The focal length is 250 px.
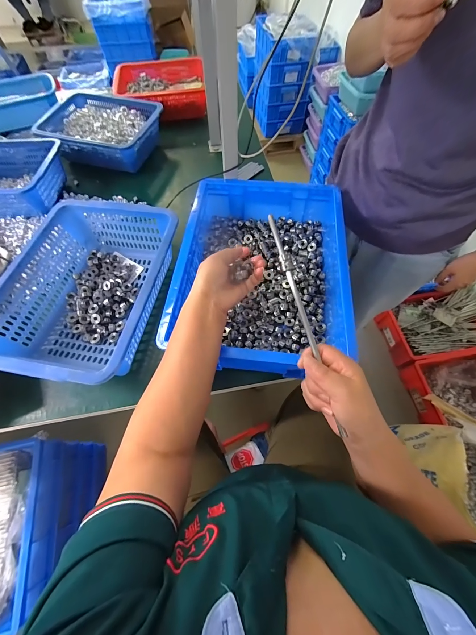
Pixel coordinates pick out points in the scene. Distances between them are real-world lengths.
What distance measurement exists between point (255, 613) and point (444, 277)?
713mm

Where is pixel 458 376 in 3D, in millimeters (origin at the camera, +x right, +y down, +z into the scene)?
(1060, 282, 1226)

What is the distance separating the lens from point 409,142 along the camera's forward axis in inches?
17.07

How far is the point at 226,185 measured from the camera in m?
0.57

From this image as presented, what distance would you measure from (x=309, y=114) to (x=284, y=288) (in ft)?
6.32

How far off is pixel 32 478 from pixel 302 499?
2.674 ft

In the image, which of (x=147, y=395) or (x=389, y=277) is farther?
(x=389, y=277)

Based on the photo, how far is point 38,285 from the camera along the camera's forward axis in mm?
500

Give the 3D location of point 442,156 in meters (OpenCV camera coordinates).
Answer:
(0.333, -0.262, 0.414)

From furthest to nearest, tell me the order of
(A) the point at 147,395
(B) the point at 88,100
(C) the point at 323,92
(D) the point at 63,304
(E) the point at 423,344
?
(C) the point at 323,92 → (E) the point at 423,344 → (B) the point at 88,100 → (D) the point at 63,304 → (A) the point at 147,395

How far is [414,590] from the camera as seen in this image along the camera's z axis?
15.9cm

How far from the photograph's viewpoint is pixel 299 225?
0.61m

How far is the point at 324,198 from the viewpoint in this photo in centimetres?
56.0

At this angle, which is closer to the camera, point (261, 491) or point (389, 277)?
point (261, 491)

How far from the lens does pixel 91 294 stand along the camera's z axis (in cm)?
52.6

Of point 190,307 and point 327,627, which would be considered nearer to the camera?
point 327,627

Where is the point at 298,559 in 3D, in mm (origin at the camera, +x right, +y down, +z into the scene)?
(49, 197, 208)

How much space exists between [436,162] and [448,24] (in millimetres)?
164

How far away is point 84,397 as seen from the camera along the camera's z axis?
1.535 ft

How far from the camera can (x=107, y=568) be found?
0.594 feet

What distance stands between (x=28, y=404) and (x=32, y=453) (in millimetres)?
395

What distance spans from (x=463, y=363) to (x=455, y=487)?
0.93m

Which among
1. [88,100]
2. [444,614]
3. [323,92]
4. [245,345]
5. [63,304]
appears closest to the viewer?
[444,614]
